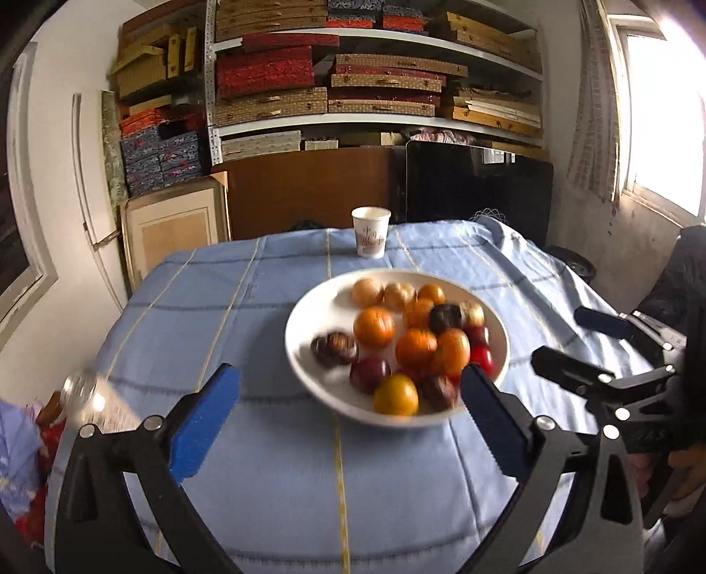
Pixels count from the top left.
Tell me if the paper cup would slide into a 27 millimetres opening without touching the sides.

no

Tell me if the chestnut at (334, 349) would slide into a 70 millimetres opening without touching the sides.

yes

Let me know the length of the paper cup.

Judging from the image, the paper cup is about 104 millimetres long.

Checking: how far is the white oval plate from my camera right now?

The estimated depth of the white oval plate from the camera is 362 millimetres.

